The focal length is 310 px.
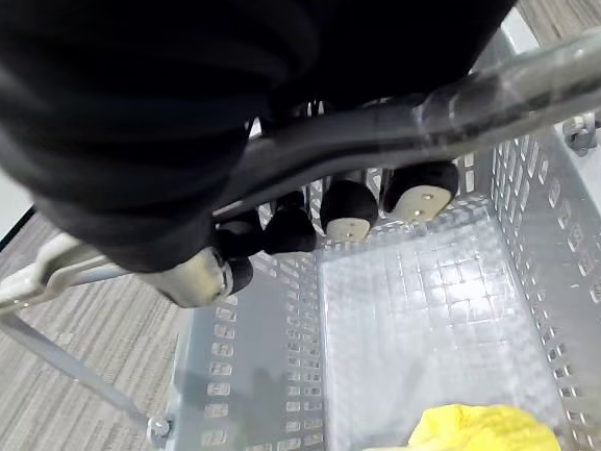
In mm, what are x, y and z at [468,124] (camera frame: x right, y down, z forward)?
(34, -20, 66)

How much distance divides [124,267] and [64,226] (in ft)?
0.065

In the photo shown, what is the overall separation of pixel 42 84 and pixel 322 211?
84mm

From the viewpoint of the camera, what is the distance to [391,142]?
71 millimetres

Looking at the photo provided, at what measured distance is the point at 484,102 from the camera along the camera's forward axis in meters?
0.065

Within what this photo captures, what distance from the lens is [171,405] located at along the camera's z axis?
0.594 feet

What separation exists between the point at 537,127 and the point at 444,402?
31.4 centimetres

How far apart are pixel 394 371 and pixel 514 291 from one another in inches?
5.71

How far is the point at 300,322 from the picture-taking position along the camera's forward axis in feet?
1.134

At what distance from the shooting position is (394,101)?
7.1cm

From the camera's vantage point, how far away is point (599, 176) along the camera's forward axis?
143 millimetres

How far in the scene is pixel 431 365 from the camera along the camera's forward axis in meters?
0.320

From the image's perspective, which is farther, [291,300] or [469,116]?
[291,300]

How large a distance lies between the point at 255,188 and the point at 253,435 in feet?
0.761

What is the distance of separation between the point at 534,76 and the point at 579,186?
0.121 metres

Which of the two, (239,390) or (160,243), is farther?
(239,390)

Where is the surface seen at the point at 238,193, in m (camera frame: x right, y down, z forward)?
(-0.016, -0.008, 0.078)

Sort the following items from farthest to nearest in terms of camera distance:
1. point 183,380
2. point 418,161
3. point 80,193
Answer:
point 183,380 → point 418,161 → point 80,193

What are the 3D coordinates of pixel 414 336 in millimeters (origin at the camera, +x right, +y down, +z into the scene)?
(124, 122, 341)

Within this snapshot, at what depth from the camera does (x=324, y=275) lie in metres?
0.422

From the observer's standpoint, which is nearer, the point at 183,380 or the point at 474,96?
the point at 474,96

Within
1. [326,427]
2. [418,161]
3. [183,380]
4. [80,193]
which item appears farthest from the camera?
[326,427]

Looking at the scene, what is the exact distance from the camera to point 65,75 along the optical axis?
40 millimetres
